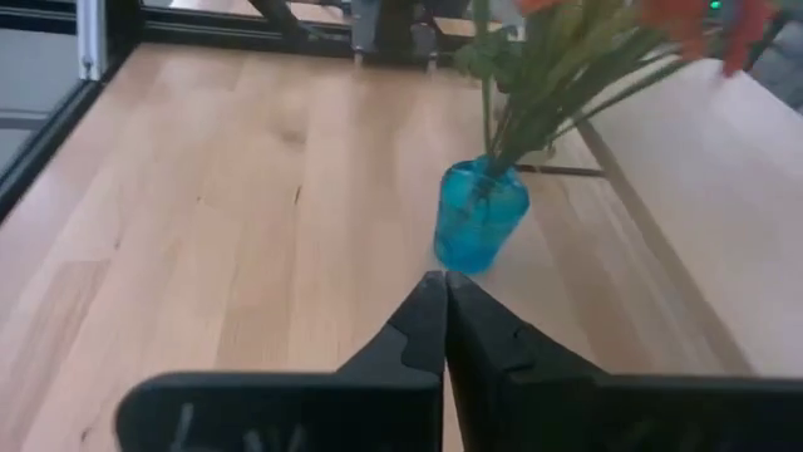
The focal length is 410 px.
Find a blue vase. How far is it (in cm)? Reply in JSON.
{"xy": [483, 205], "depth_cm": 30.7}
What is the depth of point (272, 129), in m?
0.448
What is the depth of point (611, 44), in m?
0.199
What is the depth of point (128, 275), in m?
0.307
